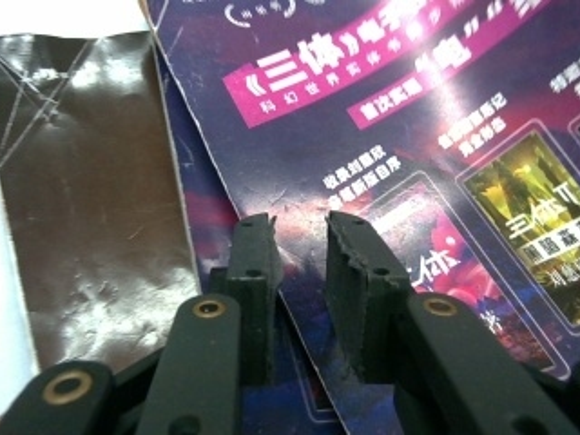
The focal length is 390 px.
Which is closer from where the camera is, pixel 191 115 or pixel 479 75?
pixel 191 115

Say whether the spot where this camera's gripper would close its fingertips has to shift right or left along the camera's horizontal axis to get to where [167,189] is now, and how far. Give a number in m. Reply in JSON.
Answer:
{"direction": "left", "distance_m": 0.045}

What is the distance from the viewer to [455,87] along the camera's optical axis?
153 millimetres

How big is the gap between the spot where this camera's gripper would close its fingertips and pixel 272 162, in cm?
2.5

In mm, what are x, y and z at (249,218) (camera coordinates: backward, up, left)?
(-98, 0, 10)

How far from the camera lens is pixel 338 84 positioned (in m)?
0.14

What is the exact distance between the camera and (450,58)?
0.16 metres

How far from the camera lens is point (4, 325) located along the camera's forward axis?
0.352ft

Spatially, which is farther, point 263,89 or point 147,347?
point 263,89

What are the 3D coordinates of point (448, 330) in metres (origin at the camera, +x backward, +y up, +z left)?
(-0.061, -0.017, -0.024)

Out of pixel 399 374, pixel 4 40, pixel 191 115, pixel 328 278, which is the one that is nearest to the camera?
pixel 399 374

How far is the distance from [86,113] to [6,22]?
7.2 cm

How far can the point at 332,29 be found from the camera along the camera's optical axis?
0.16 metres

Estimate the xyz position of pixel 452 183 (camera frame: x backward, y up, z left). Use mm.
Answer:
(-126, 11, -51)

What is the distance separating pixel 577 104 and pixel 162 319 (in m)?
0.15

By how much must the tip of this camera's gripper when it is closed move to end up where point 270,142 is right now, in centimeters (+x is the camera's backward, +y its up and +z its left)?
(-0.6, 3.1, 0.9)

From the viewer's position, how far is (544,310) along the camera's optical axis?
0.10m

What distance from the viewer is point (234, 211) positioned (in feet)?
0.38

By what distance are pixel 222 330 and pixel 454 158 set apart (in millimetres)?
104

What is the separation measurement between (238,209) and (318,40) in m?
0.09

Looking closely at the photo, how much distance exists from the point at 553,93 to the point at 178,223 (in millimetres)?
139

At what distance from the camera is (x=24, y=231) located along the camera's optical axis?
114mm

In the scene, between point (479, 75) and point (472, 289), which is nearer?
point (472, 289)

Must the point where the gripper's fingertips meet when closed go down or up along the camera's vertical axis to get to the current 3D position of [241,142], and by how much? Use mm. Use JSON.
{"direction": "up", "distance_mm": 30}

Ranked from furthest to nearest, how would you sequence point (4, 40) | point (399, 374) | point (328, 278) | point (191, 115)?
point (4, 40)
point (191, 115)
point (328, 278)
point (399, 374)

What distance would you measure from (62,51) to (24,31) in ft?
0.10

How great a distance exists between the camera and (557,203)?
0.13 meters
